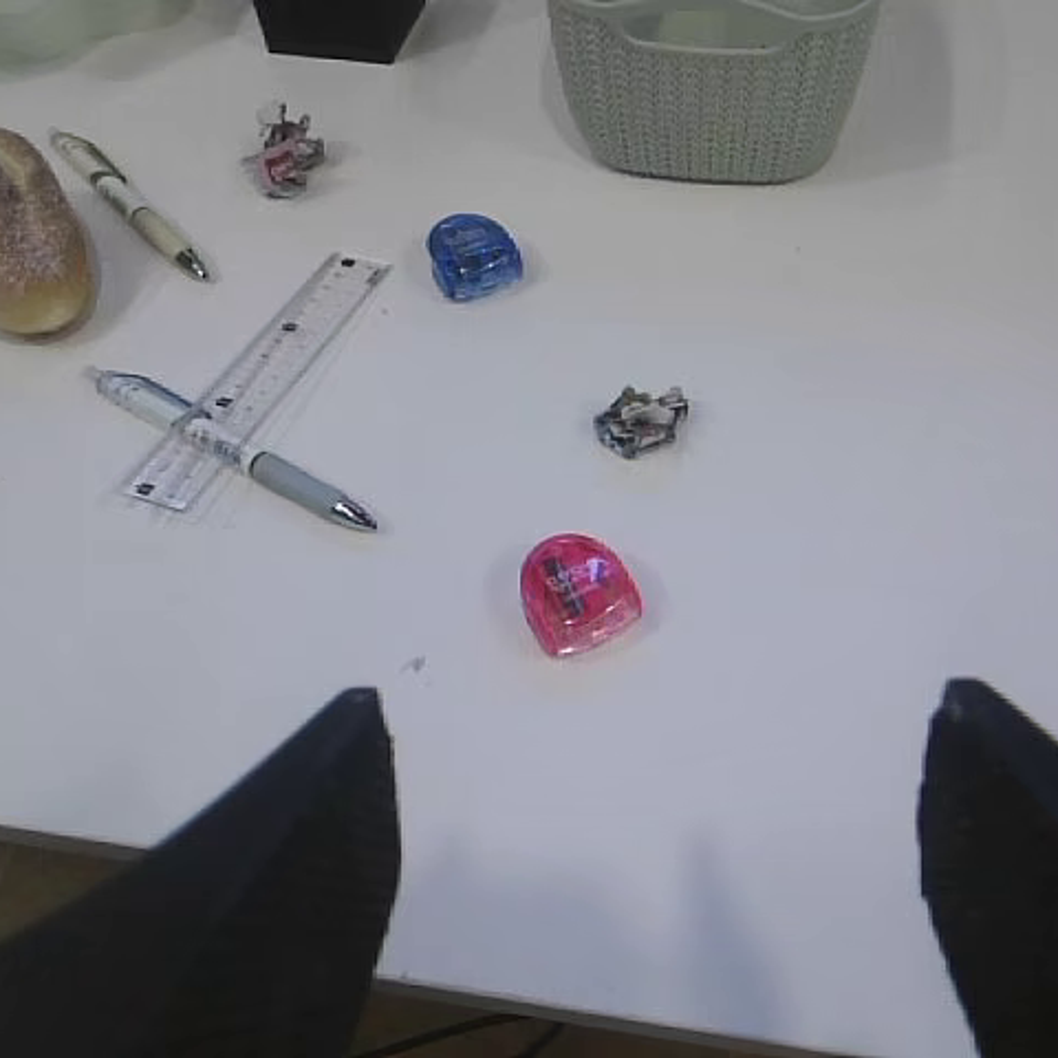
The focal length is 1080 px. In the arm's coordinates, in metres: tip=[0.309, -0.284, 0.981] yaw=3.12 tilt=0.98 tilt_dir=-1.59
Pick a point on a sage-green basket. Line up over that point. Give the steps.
Sage-green basket: pixel (686, 89)
Spot straight below the gripper: (641, 978)
Gap right in the image ~ 0.022 m
Gap up in the image ~ 0.360 m
Image right, in the arm's axes = (cos(yaw), sin(yaw)) = (cos(3.12), sin(3.12)) = (-1.000, 0.022)
Image up, in the arm's axes = (-sin(yaw), cos(yaw)) = (-0.022, -1.000)
Move = gap right * image right + gap up * image up = 0.022 * (-1.000, 0.022) + 0.360 * (-0.022, -1.000) = (-0.030, -0.360) m
Target = tip + move = (0.309, -0.284) + (-0.030, -0.360) = (0.279, -0.644) m
Distance to move = sqrt((-0.030)**2 + (-0.360)**2) = 0.361 m
Already lined up (within 0.02 m)? 0.361 >= 0.02, so no
